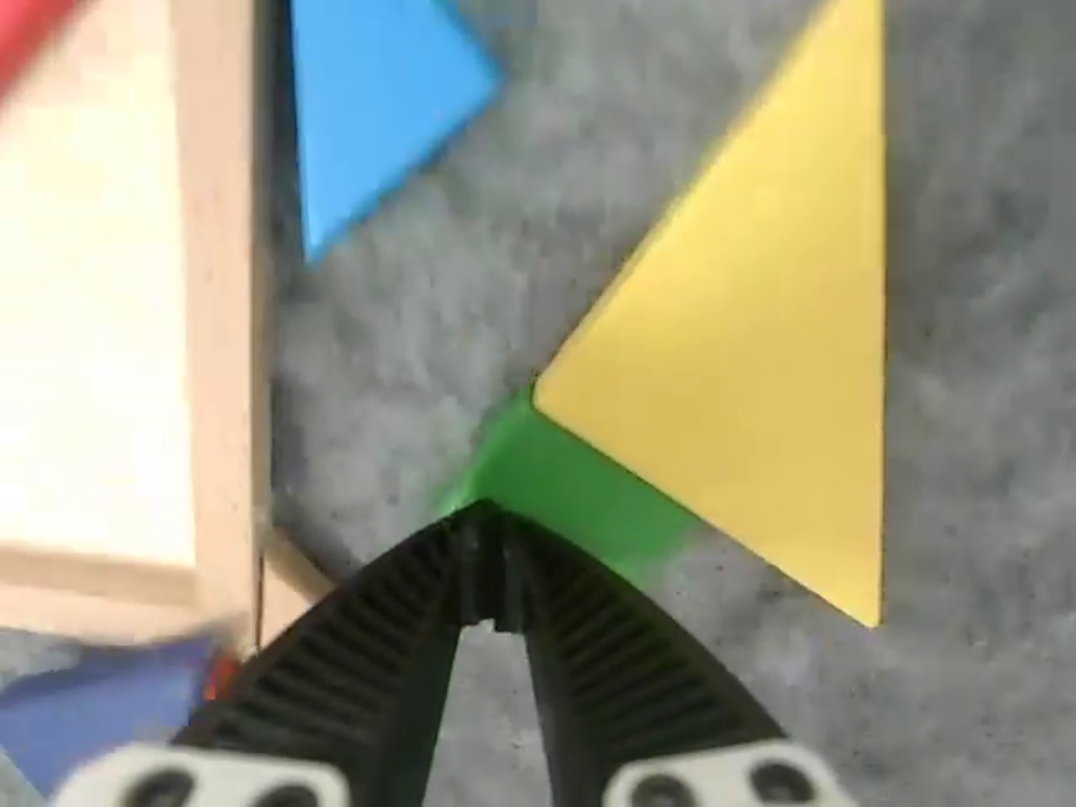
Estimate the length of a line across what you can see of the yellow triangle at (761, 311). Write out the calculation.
Real size ≈ 3.9 cm
Endpoints: (590, 310), (884, 313)
Size in pixels = √((884 - 590)² + (313 - 310)²) = 294 px
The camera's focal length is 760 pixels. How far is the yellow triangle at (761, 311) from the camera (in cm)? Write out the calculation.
Distance = focal length · real size / size in pixels = 760 · 3.9 / 294 = 10.1 cm
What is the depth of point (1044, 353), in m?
0.111
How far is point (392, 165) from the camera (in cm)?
9.3
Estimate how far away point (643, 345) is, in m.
0.106
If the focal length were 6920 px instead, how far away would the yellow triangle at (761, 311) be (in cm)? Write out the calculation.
Distance = focal length · real size / size in pixels = 6920 · 3.9 / 294 = 91.8 cm
